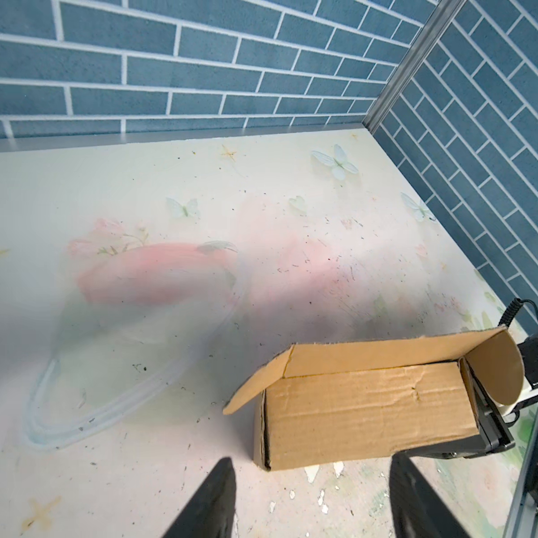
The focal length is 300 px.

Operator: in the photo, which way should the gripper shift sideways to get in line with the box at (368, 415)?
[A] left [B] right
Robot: B
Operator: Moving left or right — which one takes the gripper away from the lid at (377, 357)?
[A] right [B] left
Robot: B
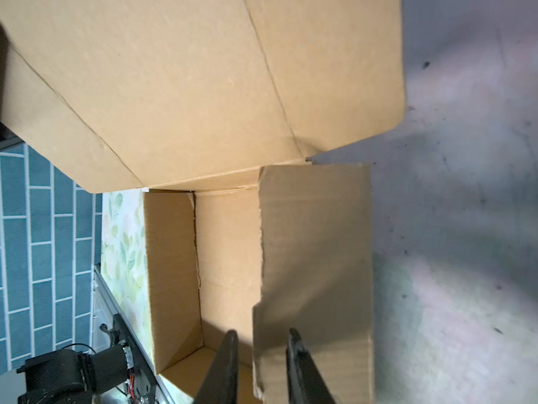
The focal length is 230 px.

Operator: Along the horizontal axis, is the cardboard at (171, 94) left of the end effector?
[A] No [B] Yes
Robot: B
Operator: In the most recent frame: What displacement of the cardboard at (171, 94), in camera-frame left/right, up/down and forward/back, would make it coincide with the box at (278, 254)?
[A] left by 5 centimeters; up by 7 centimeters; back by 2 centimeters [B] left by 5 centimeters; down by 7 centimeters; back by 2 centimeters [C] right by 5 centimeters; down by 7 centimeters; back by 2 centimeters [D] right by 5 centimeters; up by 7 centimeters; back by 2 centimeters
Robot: C
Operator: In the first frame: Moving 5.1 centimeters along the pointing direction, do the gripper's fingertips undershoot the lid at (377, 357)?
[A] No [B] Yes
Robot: B
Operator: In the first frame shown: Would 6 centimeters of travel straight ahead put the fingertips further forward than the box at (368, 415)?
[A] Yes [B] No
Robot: B
